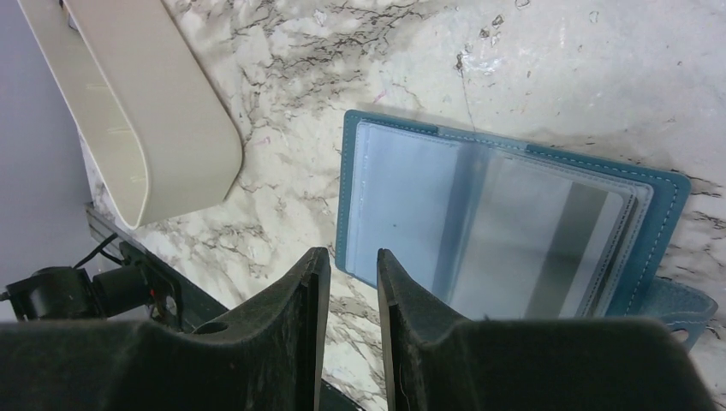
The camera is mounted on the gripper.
[INFO] depth reading for the surface at (120,187): 317 millimetres.
[INFO] the surface at (208,101) depth: 302 millimetres.
[INFO] estimated 3D distance, the surface at (208,101) to the surface at (470,54): 221 millimetres.
[INFO] viewer distance to the surface at (29,87): 607 millimetres.
[INFO] the surface at (470,54) vs the surface at (98,310) farther: The surface at (98,310).
